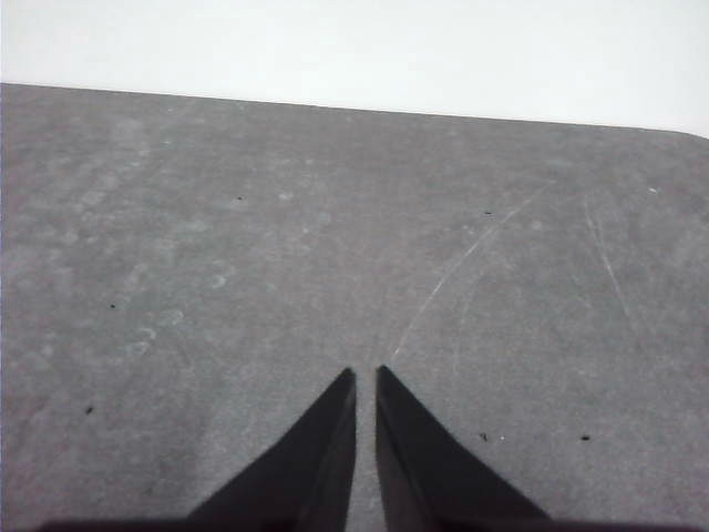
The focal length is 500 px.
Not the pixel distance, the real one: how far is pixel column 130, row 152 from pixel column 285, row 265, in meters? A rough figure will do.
0.26 meters

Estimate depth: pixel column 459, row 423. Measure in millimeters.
261 millimeters

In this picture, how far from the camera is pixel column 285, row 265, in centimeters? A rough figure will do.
37 centimeters

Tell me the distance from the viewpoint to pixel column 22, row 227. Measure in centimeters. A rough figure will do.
38 centimeters

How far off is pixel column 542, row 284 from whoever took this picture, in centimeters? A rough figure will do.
37 centimeters

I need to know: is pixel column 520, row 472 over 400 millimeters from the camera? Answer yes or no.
No

